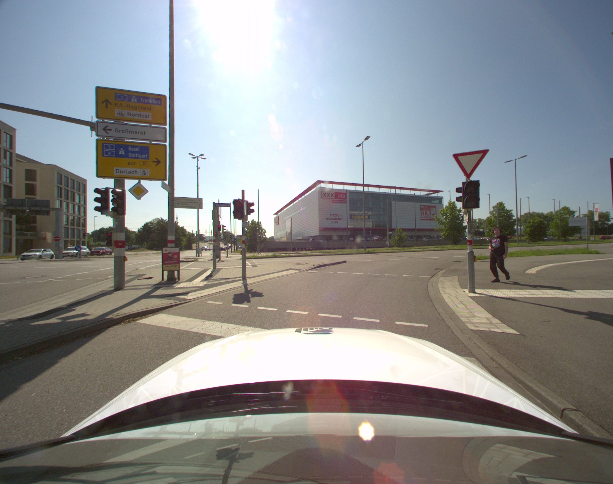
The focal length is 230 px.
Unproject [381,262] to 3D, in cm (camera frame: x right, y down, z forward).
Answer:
(436, 133, 1410)

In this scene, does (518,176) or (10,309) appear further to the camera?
(518,176)

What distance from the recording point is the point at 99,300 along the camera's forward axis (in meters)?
5.96

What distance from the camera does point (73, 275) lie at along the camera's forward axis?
10.8 metres

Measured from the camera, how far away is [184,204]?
9.32m

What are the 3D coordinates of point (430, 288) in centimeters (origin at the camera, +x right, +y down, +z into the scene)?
(372, 146, 714)

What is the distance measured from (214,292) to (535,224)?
271ft

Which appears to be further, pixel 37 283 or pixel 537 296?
pixel 37 283

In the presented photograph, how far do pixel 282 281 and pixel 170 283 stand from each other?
152 inches

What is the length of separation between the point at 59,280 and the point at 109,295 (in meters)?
5.26

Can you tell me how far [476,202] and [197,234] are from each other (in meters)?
33.3

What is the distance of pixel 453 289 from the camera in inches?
266

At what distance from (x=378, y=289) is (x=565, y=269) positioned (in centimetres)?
779

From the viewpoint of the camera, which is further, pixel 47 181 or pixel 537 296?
pixel 47 181

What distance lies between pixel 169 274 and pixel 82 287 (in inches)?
115

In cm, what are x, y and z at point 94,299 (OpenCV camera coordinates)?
(-570, 153, 604)

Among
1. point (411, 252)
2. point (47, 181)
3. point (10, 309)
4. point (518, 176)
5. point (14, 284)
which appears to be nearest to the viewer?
point (10, 309)

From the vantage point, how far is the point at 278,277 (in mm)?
9396

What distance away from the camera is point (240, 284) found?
7940mm

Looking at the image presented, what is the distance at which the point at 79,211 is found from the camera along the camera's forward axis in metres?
69.4

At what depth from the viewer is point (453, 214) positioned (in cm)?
5109

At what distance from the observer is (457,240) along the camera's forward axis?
51.5 metres

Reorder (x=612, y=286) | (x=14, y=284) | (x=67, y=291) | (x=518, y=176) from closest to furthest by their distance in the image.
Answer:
(x=612, y=286) → (x=67, y=291) → (x=14, y=284) → (x=518, y=176)
